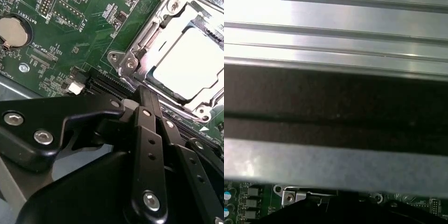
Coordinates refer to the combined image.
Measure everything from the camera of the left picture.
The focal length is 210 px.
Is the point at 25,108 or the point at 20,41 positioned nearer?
the point at 25,108

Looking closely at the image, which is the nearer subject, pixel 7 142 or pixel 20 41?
pixel 7 142

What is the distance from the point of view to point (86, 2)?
137mm

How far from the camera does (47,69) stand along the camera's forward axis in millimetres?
166

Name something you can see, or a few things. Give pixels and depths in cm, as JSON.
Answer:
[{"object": "cpu", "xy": [191, 62], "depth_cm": 14.3}, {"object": "round silver battery", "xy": [13, 31], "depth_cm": 14.6}, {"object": "green board", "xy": [66, 34], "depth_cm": 14.9}]

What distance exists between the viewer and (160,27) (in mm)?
135

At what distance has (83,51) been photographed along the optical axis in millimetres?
155

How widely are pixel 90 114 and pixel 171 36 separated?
79mm

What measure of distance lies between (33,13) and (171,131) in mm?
118

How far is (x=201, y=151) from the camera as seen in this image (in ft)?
0.35

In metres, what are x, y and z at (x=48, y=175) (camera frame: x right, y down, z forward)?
(-0.022, 0.022, 0.074)

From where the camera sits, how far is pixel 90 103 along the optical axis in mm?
105

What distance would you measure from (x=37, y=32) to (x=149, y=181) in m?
0.13

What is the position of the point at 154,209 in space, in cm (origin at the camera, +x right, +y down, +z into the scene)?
(1.3, 2.8, 6.0)

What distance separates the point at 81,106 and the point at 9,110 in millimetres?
31

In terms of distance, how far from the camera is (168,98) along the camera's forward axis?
16.3 cm

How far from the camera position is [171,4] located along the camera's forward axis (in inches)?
4.98

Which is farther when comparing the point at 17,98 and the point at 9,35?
the point at 17,98
